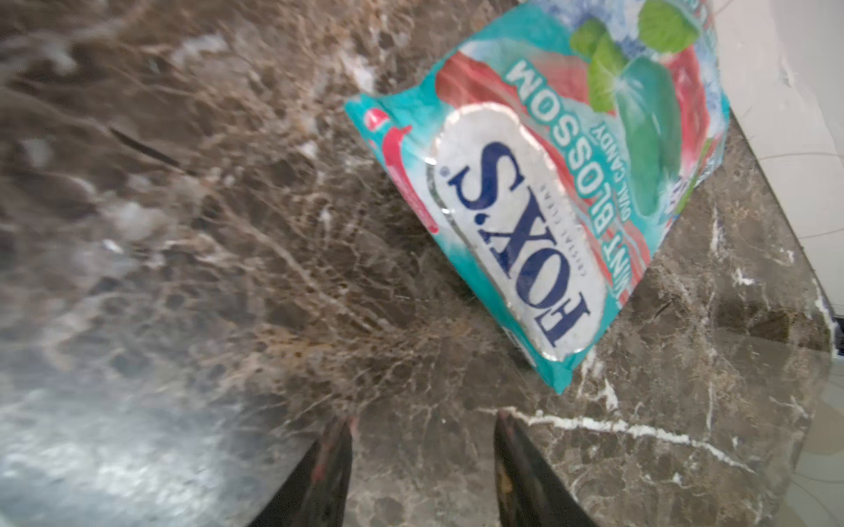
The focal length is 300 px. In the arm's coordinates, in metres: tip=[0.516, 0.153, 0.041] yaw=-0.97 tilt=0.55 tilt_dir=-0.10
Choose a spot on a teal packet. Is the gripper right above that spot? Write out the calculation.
Teal packet: at (552, 143)
Going straight down, the gripper lands at: (396, 393)
Offset right in the picture: about 0.035 m
Offset up in the picture: about 0.084 m
Picture right, in the arm's axes = (cos(yaw), sin(yaw)) = (cos(-0.97), sin(-0.97)) = (0.565, -0.825)
Picture up, in the arm's axes = (-sin(yaw), cos(yaw)) = (0.825, 0.565)
Move = offset right * picture right + offset up * picture up = 0.035 * (0.565, -0.825) + 0.084 * (0.825, 0.565) = (0.089, 0.019) m
New position = tip + move = (0.516, 0.153) + (0.089, 0.019) = (0.605, 0.172) m
Distance to move = sqrt(0.089^2 + 0.019^2) = 0.091 m
Lined up (within 0.02 m)? 0.091 >= 0.02, so no
